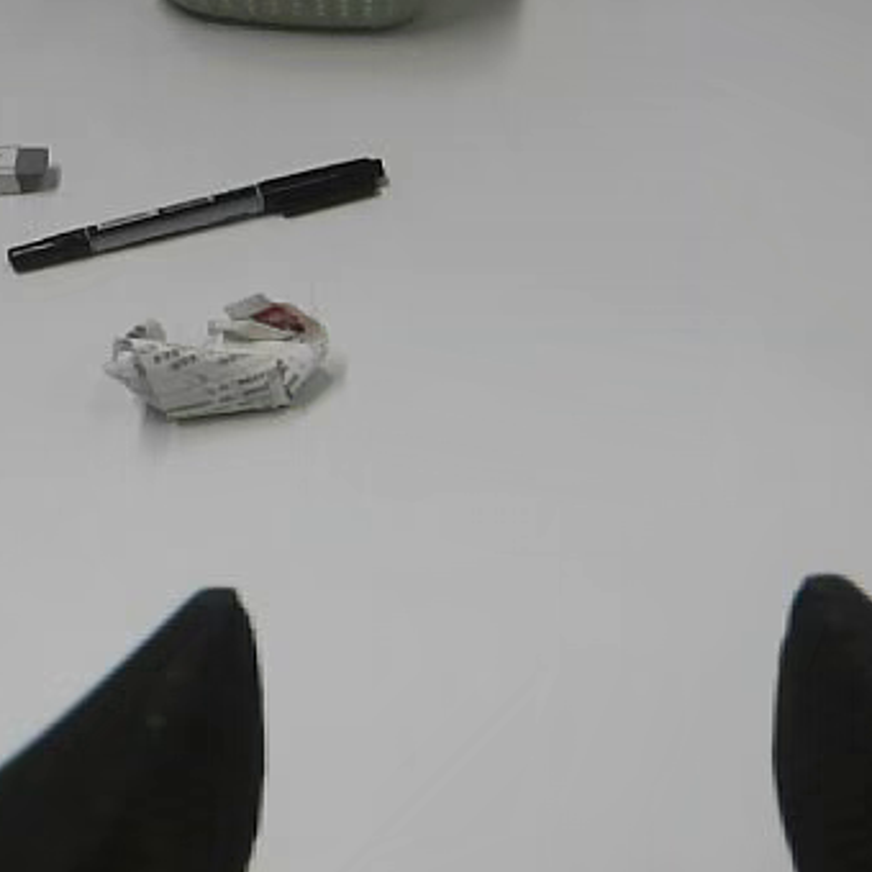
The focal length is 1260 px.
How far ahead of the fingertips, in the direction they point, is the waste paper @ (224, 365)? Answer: approximately 273 millimetres
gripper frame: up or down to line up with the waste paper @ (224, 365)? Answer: down
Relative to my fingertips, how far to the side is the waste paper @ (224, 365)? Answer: left 91 millimetres
